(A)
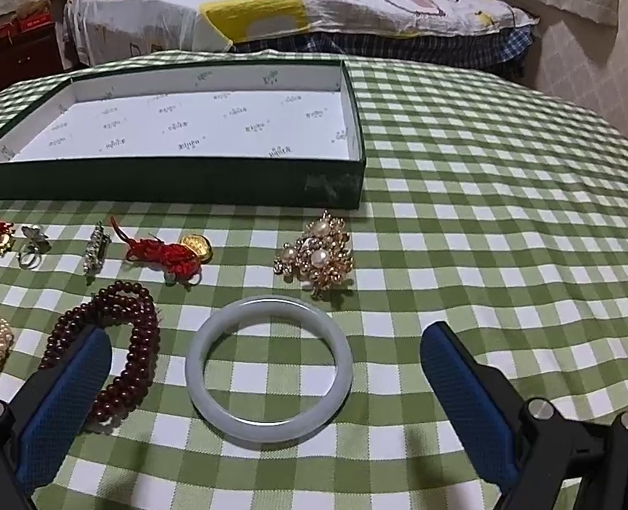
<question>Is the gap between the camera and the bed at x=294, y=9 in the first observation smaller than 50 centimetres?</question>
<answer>no</answer>
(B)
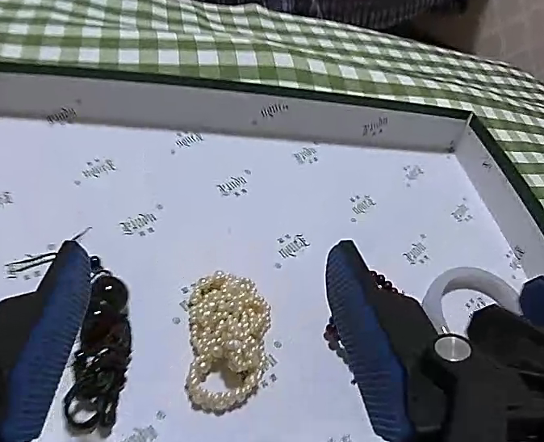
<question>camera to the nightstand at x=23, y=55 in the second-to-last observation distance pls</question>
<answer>144.0 centimetres</answer>
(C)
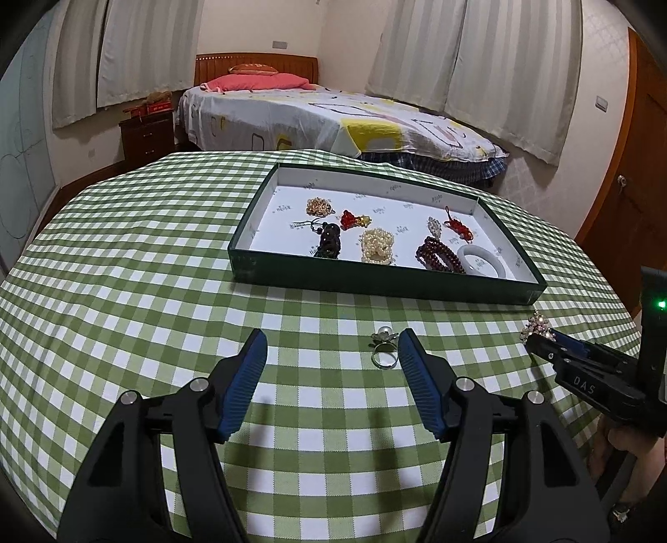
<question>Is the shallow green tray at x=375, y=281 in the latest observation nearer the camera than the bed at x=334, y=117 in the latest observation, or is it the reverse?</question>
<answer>the shallow green tray</answer>
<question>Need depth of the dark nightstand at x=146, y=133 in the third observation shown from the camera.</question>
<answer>137.4 centimetres</answer>
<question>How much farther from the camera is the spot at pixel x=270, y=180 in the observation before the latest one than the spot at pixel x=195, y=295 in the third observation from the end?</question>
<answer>9.8 centimetres</answer>
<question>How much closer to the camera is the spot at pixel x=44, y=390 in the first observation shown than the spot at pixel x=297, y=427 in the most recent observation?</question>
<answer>6.3 centimetres</answer>
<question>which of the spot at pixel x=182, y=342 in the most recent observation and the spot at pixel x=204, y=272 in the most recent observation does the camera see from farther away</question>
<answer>the spot at pixel x=204, y=272 in the most recent observation</answer>
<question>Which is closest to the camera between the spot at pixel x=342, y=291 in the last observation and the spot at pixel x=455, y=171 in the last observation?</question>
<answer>the spot at pixel x=342, y=291 in the last observation</answer>
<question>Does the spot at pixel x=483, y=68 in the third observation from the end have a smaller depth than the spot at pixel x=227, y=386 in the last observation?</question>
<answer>no</answer>
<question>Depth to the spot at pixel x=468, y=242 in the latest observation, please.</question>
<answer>31.5 centimetres</answer>
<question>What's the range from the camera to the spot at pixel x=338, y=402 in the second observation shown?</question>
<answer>20.0 centimetres</answer>
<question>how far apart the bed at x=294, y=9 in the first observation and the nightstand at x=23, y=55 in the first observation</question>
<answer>187.8 centimetres</answer>
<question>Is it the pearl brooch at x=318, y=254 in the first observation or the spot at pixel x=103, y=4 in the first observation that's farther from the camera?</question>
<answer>the spot at pixel x=103, y=4 in the first observation</answer>
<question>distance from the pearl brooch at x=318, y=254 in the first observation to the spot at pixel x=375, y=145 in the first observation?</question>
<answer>15.3 centimetres</answer>
